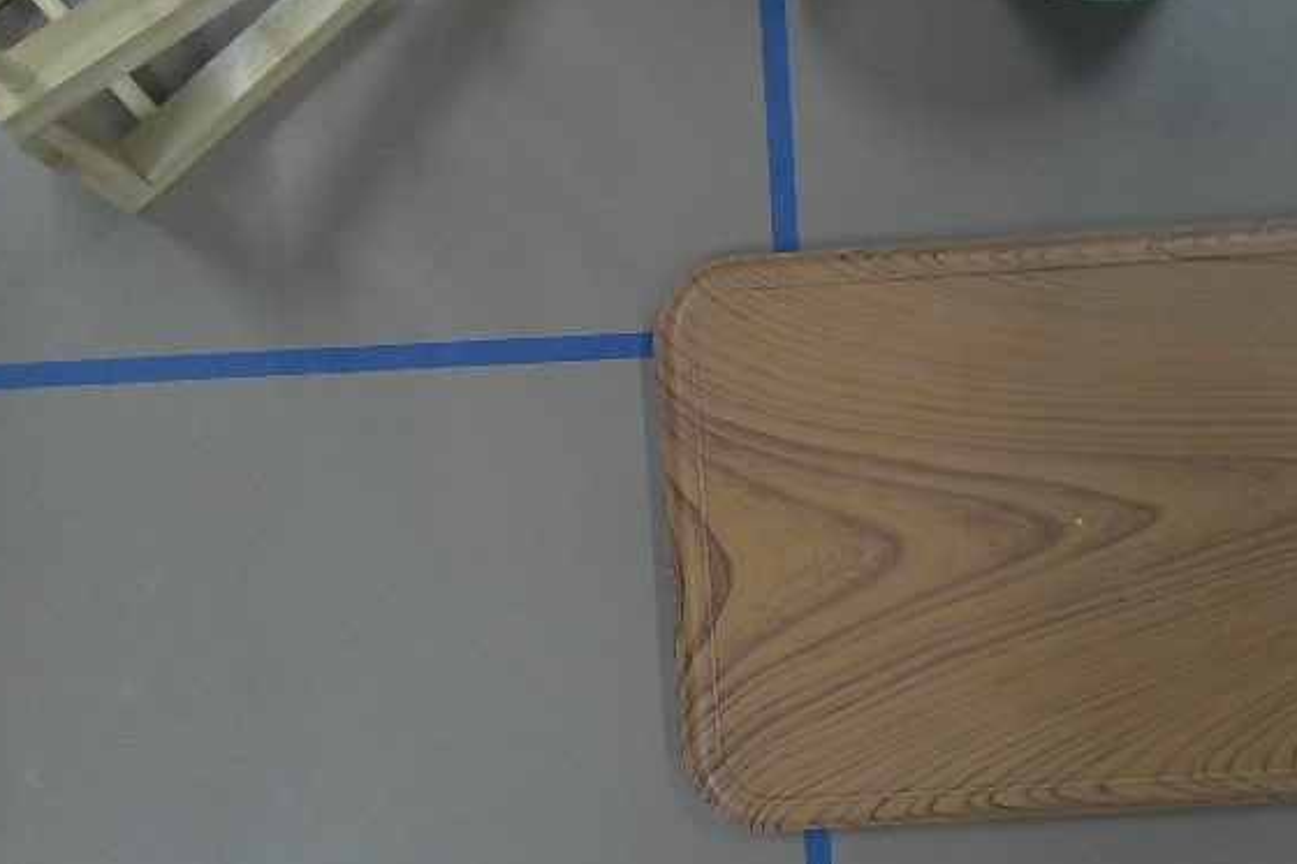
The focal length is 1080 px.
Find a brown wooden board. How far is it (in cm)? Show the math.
Location: (1024, 506)
Endpoints: (1014, 243), (1050, 814)
Size in pixels = sqrt((1050 - 1014)^2 + (814 - 243)^2) = 572 px
True size ≈ 21.7 cm
Depth = focal length * true size / size in pixels = 1080 * 21.7 / 572 = 41.0 cm
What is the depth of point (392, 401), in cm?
42.7
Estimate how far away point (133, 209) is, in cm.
42.5
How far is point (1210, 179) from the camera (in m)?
0.422
